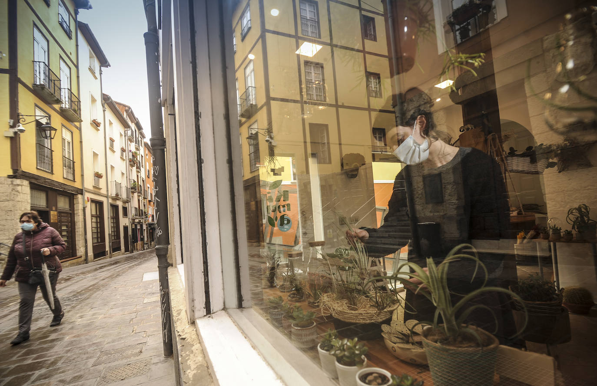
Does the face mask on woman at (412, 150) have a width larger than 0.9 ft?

no

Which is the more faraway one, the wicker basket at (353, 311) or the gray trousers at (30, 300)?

The gray trousers is further.

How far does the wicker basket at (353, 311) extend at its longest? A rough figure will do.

Approximately 1 ft.

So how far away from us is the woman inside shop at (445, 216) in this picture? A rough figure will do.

4 ft or so.

